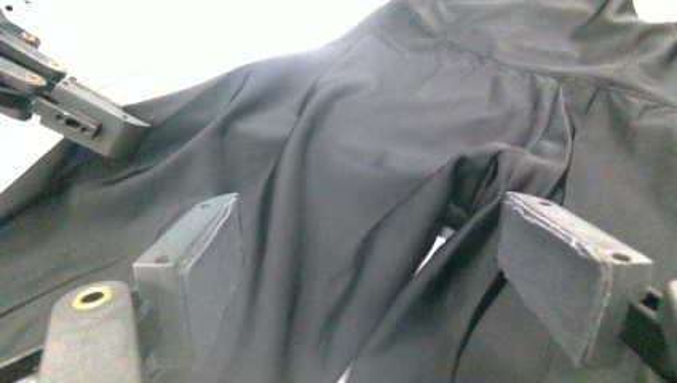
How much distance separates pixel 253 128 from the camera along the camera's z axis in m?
0.230

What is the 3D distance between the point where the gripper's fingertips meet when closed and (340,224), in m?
0.066

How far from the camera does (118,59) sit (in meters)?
0.302

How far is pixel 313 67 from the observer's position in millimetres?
271

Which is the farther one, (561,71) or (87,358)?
(561,71)

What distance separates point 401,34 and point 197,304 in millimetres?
285

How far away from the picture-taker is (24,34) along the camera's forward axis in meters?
0.169

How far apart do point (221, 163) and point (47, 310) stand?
11.0cm

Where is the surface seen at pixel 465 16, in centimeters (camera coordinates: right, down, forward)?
(11.3, -15.4, 30.5)

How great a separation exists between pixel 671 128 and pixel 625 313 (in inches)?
7.99

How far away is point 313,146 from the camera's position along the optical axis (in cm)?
21.5

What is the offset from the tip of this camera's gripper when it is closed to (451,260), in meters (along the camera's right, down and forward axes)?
(0.036, 0.021, 0.024)

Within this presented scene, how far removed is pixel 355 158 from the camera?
205 mm

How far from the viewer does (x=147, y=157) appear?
0.714ft

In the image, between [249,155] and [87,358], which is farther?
[249,155]

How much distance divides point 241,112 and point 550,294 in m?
0.208

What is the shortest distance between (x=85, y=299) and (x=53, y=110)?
0.134 meters

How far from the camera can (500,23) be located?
0.293 meters

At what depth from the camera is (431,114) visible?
0.739ft

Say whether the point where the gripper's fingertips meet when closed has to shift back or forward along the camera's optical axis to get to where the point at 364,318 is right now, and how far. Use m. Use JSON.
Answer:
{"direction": "forward", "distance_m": 0.034}

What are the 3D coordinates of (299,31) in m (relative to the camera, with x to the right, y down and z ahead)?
(-0.035, -0.144, 0.312)

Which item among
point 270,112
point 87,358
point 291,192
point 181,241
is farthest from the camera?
point 270,112

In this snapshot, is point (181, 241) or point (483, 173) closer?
point (181, 241)

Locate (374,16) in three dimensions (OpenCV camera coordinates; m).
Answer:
(0.034, -0.160, 0.318)

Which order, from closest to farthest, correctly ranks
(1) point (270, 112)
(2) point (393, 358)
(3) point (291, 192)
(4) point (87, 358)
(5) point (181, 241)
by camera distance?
(4) point (87, 358)
(5) point (181, 241)
(2) point (393, 358)
(3) point (291, 192)
(1) point (270, 112)

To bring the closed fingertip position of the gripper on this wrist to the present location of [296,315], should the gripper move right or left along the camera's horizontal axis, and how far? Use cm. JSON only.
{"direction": "left", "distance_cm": 2.7}

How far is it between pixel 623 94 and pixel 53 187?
36.3 centimetres
